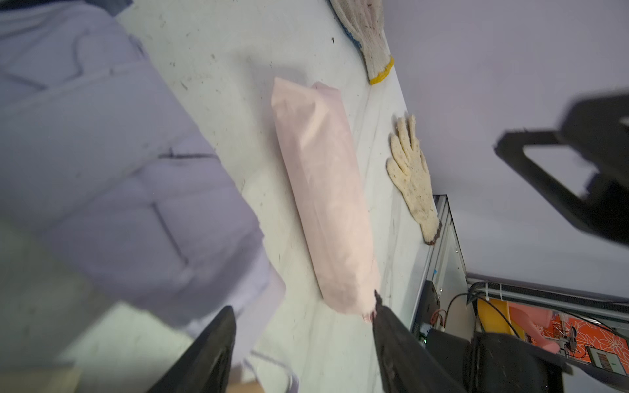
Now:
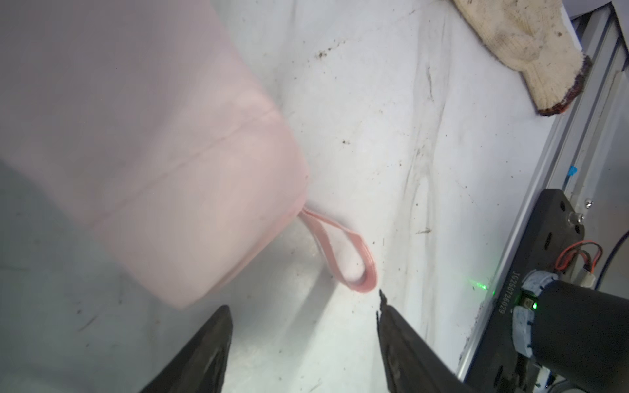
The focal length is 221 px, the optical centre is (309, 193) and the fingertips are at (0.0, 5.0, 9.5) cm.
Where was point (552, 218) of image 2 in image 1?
[429, 296]
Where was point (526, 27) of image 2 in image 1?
[423, 208]
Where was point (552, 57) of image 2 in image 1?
[430, 220]
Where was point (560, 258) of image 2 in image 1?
[432, 317]
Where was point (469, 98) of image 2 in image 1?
[404, 234]
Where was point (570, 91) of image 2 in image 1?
[435, 235]
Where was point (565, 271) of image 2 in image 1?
[434, 324]
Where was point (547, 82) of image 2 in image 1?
[428, 230]
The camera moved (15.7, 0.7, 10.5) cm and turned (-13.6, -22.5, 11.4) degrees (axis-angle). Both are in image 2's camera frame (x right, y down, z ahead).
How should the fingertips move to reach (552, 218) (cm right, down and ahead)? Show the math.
Match in image 1: (429, 296)
Lens distortion: small
With the camera's turn undone = (429, 296) rotated by (13.6, 22.5, -11.4) degrees = (584, 222)
Shift in x = 584 - 552 = 32 px
Pixels from centre = 584 - 309 = 275 px
Depth = (focal length * move right - pixels from centre * move ahead) / shift = (221 * 15.7 - 275 * 10.5) / 32 = (3469.7 - 2887.5) / 32 = 582.2 / 32 = 18.2 cm
Right of the camera ~ 20.1 cm
Down from the camera ~ 1.9 cm
Offset = (right, down, depth) - fingertips = (20.1, 1.9, 18.2) - (0.0, 5.0, 9.5) = (20.1, -3.1, 8.7) cm
Between the fingers? no
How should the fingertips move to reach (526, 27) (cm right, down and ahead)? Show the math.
Match in image 1: (423, 208)
Lens distortion: small, but non-square pixels can throw off triangulation
Depth by eye ~ 16.3 cm
Right of the camera ~ 16.1 cm
Down from the camera ~ -11.5 cm
Offset = (right, down, depth) - fingertips = (16.1, -11.5, 16.3) - (0.0, 5.0, 9.5) = (16.1, -16.5, 6.8) cm
Between the fingers? no
